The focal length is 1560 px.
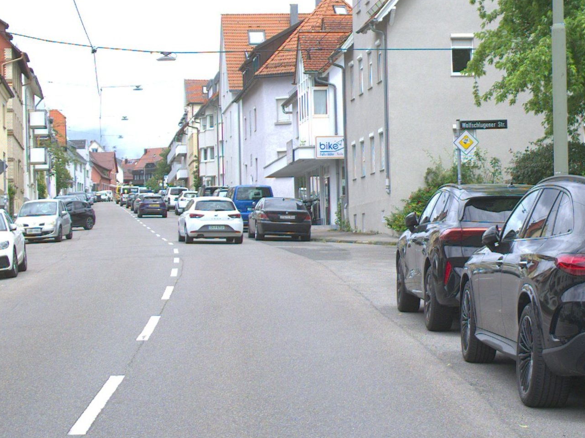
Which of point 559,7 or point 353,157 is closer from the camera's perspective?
point 559,7

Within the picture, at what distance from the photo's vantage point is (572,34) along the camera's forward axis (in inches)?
1193

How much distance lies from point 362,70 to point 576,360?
49475 mm

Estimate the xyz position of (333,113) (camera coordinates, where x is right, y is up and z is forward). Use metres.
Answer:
(1.72, 4.43, 65.96)

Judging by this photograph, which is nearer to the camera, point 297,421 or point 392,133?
point 297,421

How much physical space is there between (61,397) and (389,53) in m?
42.3

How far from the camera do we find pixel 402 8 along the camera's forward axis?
165 feet

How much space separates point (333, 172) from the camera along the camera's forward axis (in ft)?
227

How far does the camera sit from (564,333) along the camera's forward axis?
1016cm

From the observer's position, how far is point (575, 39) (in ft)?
99.4

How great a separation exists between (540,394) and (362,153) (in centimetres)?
4885

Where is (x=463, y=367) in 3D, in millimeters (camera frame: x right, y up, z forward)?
(1459, -1263, 13308)

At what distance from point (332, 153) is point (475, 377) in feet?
172

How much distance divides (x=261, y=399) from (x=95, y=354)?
12.3 ft

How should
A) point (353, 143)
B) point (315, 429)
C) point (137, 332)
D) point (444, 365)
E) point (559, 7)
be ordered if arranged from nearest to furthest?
point (315, 429) → point (444, 365) → point (137, 332) → point (559, 7) → point (353, 143)

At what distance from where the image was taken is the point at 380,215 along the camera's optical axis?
5536 cm

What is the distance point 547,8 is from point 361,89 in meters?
21.8

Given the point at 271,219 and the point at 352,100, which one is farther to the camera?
the point at 352,100

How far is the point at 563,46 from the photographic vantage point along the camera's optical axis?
3225cm

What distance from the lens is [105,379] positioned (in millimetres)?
12470

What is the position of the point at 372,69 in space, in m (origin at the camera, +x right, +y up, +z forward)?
(2.91, 5.41, 56.81)

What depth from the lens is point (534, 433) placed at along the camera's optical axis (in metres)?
9.62

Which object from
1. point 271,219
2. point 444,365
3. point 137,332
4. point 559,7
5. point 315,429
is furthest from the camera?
point 271,219
